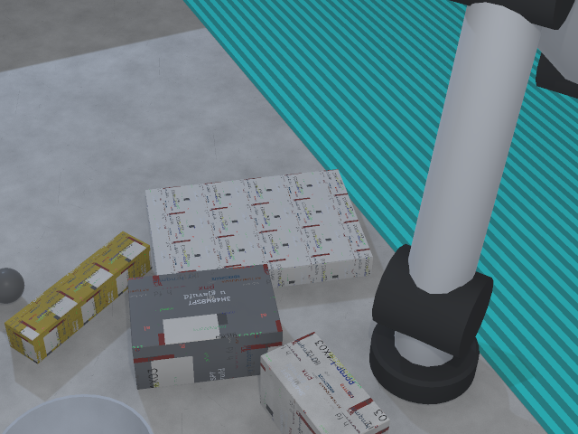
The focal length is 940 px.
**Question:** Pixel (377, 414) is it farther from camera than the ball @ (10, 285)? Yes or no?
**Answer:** no

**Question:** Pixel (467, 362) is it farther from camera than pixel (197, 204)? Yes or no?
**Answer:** no

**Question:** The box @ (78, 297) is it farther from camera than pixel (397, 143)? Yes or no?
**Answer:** no

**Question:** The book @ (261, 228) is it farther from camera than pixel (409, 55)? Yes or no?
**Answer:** no

